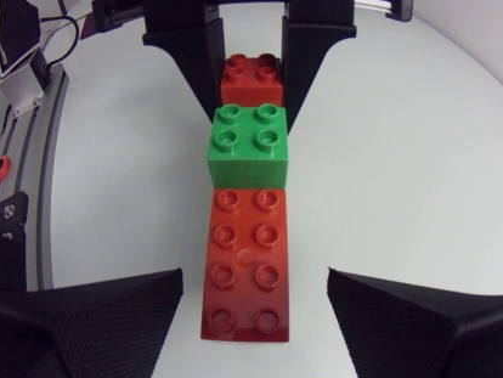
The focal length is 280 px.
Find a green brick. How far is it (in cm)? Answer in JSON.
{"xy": [247, 147], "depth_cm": 10.6}
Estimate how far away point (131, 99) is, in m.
0.312
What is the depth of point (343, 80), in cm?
33.8
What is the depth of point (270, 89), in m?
0.129
